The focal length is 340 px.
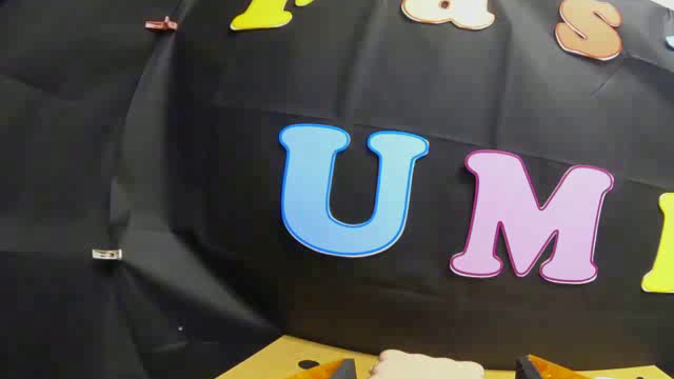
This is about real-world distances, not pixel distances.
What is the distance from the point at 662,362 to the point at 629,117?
846 millimetres

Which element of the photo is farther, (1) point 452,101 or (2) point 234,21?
(2) point 234,21

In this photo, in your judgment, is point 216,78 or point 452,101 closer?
point 452,101

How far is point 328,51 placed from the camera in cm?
83.9

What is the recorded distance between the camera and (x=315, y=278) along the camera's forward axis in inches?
31.53

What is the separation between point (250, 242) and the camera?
2.731 feet

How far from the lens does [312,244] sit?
0.780 metres

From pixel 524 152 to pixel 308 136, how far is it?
1.687ft

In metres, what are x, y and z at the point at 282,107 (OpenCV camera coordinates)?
(-0.148, -0.234, 0.843)

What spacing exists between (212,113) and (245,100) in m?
0.114

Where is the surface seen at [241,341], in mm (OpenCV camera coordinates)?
(-310, 485, 876)

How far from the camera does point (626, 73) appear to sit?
0.623 m

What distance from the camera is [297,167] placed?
2.640 ft

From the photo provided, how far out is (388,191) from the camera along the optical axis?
2.438 feet

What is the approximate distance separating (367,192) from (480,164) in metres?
0.266

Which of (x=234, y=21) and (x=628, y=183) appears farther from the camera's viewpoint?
(x=234, y=21)

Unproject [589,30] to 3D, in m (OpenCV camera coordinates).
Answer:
(0.672, -0.554, 0.666)

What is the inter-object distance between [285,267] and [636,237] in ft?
2.912

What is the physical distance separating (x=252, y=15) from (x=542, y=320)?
1289mm

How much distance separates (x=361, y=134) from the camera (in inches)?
30.63

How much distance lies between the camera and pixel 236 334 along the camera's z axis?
87.4 cm
